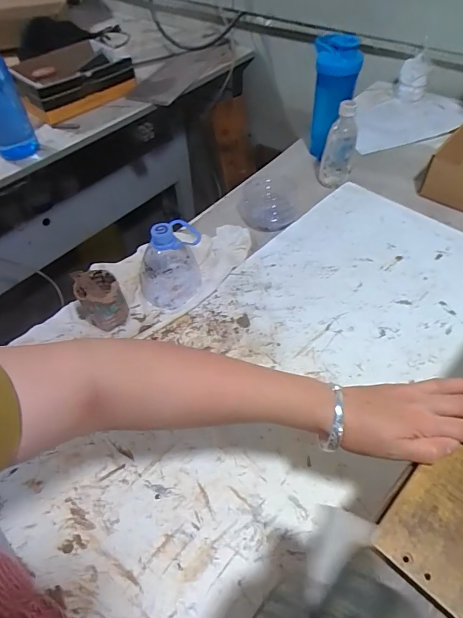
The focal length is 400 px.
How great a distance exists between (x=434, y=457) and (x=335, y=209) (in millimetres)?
558

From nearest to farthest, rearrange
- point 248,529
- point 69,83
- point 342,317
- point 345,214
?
point 248,529
point 342,317
point 345,214
point 69,83

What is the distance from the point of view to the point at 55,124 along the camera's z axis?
3.903 ft

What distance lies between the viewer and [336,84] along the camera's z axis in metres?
0.806

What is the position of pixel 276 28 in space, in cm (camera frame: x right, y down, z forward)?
(14.6, -90.8, 132.0)

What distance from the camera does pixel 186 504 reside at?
0.455 metres

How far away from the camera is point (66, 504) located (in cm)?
45.8

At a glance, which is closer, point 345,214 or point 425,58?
point 345,214

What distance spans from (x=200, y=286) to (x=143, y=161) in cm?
130.7

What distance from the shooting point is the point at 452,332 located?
0.600m

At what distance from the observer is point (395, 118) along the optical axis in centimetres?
102.7

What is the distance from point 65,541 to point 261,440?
0.251m

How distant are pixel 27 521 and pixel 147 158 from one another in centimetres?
160.9

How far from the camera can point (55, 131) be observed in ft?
3.780

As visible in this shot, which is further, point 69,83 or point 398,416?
point 69,83

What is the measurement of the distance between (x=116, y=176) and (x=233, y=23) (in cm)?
74.5

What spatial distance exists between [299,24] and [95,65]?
65.4 centimetres

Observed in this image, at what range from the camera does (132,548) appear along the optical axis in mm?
427

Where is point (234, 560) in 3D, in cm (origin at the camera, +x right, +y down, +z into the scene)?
(0.3, 26.9, 41.8)

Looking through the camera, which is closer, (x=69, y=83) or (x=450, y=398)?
(x=450, y=398)

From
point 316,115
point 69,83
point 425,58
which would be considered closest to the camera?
point 316,115

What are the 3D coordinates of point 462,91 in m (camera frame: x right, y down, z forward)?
(0.588, -0.553, 1.045)

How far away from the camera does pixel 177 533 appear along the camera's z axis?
0.436 metres
